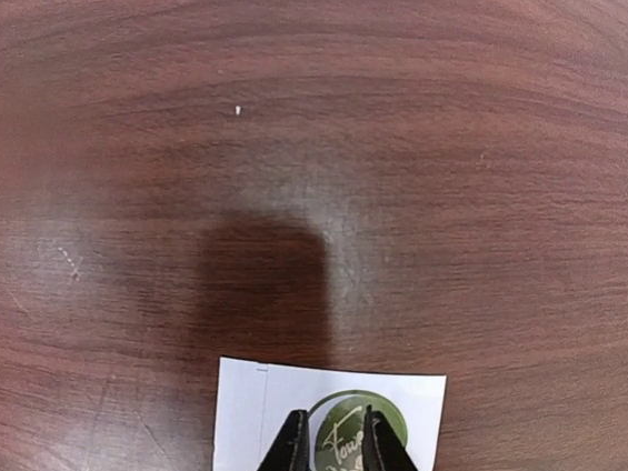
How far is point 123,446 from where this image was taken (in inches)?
3.76

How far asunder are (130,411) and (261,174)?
0.271ft

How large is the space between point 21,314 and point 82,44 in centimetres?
9.7

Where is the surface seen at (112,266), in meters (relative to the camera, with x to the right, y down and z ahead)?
(-0.060, 0.009, 0.102)

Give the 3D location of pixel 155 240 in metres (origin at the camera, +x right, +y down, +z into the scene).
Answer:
(-0.046, 0.002, 0.103)

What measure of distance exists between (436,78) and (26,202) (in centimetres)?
14.5

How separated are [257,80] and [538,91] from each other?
4.11 inches

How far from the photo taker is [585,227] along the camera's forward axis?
115 mm

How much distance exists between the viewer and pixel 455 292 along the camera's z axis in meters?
0.109

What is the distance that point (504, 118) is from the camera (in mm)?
117

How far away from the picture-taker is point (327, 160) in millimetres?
110

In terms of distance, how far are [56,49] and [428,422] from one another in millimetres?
183

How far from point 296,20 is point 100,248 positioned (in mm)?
97

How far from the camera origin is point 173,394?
99mm

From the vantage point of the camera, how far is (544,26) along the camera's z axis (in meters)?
0.124

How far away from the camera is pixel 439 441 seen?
0.338 feet

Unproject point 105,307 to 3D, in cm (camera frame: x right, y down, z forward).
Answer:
(-6.3, 2.2, 10.0)

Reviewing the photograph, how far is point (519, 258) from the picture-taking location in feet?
0.366
